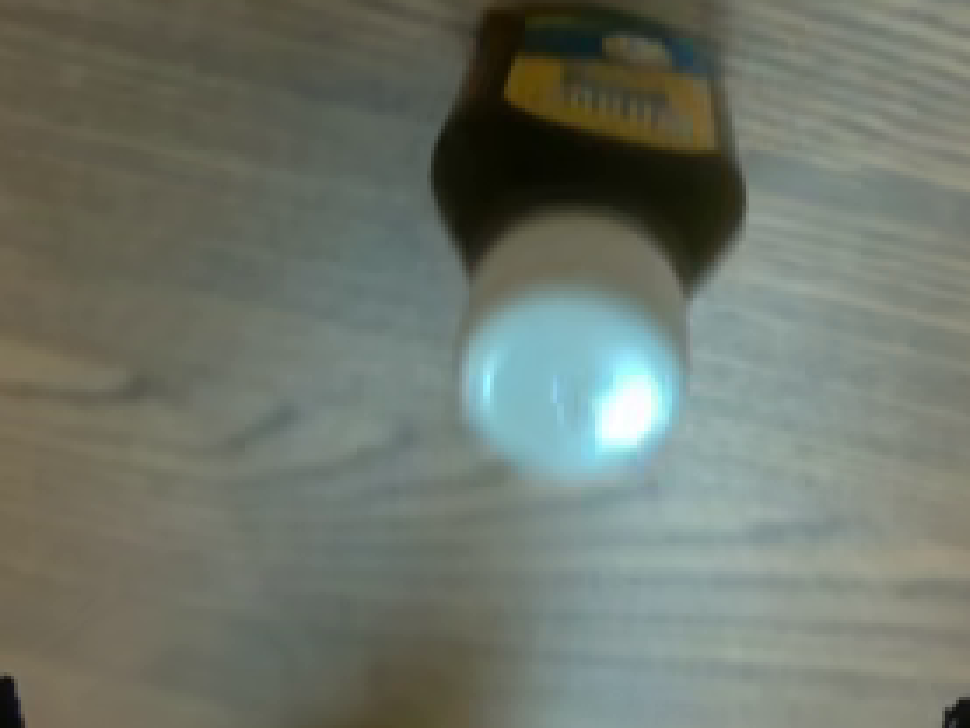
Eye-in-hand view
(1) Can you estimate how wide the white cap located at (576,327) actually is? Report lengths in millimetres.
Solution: roughly 28 mm
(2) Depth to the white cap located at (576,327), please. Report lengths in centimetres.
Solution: Approximately 13.7 cm.
